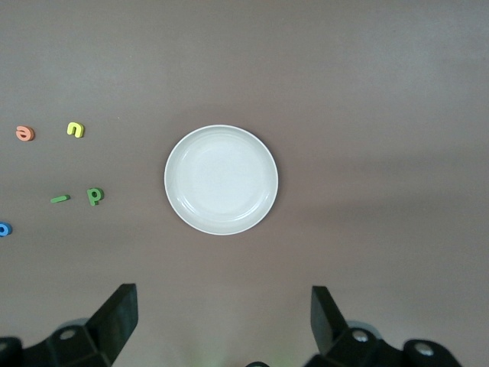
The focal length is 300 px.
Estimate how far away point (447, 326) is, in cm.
60.8
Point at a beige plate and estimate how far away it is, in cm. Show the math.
Pixel: (221, 179)
Endpoints: (163, 180), (278, 180)
Span in the image = 278 − 163 = 115 px
True span ≈ 19.9 cm
Distance from the camera = focal length × true span / span in the image = 300 × 19.9 / 115 = 51.9 cm
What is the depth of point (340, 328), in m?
0.11
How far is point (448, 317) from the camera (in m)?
0.60
